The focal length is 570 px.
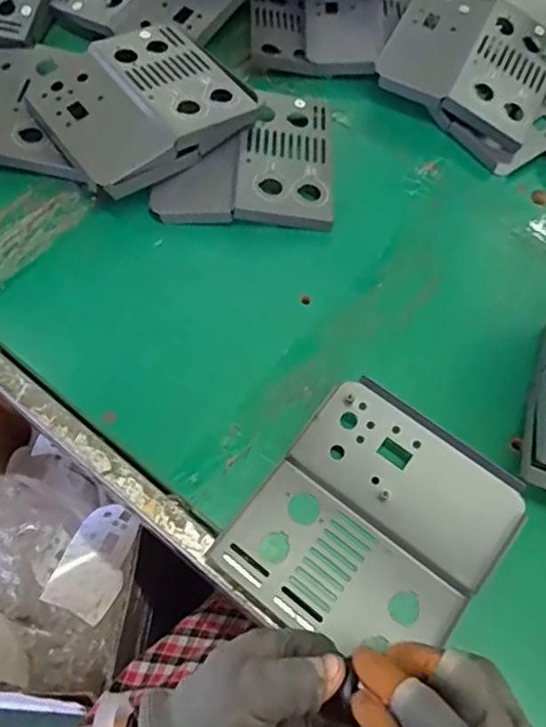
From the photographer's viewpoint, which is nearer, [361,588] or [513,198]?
[361,588]

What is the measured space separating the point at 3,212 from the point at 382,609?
1.529ft

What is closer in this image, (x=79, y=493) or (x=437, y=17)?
(x=437, y=17)

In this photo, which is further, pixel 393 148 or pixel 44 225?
pixel 393 148

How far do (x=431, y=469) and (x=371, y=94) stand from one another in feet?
1.37

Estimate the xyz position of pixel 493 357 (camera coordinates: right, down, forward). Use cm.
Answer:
(18.7, -0.5, 48.6)

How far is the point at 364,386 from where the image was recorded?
1.425 feet

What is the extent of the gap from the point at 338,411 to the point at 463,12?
47.1cm

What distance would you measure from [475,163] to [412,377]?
0.25 m

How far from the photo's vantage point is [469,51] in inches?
23.13

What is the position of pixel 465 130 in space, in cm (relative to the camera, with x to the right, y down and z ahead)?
(19.6, -23.8, 58.5)

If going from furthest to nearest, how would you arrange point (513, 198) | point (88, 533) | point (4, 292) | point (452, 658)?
point (88, 533), point (513, 198), point (4, 292), point (452, 658)

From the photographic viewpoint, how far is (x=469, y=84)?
22.76 inches

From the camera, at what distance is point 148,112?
517 mm

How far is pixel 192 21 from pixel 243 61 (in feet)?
0.22

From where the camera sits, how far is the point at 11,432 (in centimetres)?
86.3

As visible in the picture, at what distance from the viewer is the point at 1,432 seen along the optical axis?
0.84m

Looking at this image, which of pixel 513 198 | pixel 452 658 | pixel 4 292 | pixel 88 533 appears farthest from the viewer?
pixel 88 533

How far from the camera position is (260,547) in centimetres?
40.0

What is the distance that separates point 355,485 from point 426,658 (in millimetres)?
146

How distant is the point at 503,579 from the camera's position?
1.381ft

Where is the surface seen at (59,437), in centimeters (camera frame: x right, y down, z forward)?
(-16.3, 5.7, 43.9)

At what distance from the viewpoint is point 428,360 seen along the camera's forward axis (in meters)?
0.49
